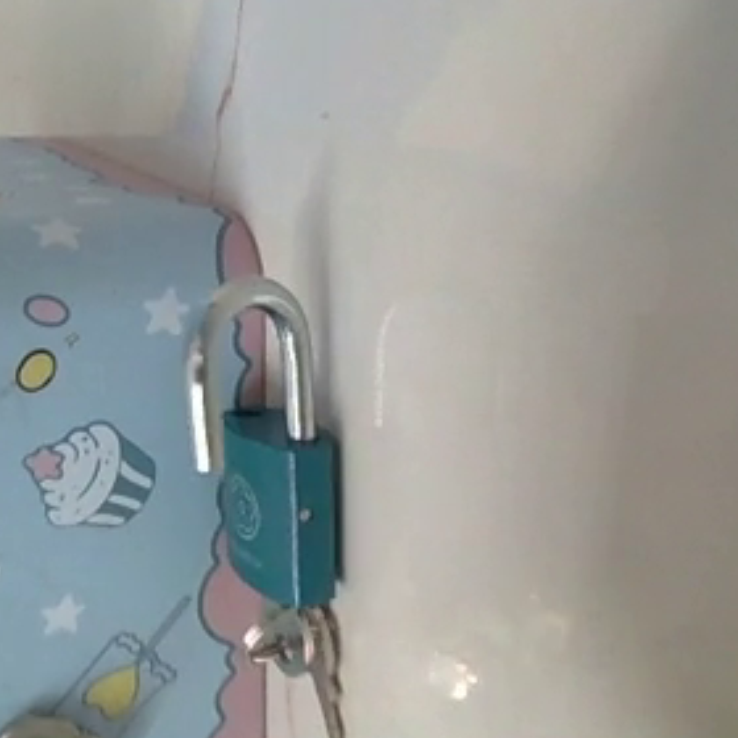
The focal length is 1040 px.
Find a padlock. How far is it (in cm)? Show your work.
Pixel: (275, 457)
Edge pixels: (244, 279), (285, 606)
Apparent size = √((285 - 244)² + (606 - 279)²) = 330 px
Physical size ≈ 4.8 cm
Distance from the camera = focal length · physical size / apparent size = 1040 · 4.8 / 330 = 15.1 cm
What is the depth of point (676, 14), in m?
0.084
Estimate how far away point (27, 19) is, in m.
0.242
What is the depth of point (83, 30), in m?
0.210
